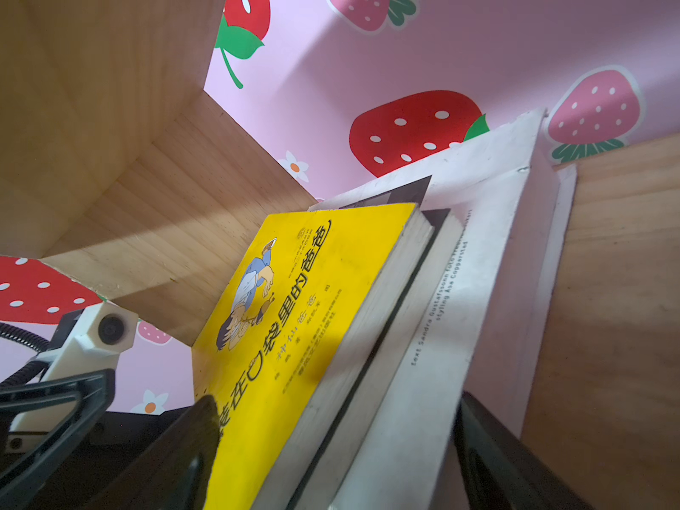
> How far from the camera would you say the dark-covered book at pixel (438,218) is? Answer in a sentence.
That's 12.4 cm.
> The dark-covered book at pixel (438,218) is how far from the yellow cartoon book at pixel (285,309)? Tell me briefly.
Around 9.4 cm, point to point.
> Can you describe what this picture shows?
A gripper is close to a few leaning books, one with a bright cartoon cover, among wooden boards with a strawberry-patterned backdrop.
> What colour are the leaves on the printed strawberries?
Green
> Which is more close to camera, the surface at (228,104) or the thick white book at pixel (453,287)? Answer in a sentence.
I'd say the thick white book at pixel (453,287).
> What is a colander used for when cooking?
Draining liquid from food
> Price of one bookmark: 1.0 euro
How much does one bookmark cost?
One bookmark costs 1.0 euro.
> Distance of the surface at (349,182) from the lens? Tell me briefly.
Depth: 47.7 cm.
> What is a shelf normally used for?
Storing or displaying things
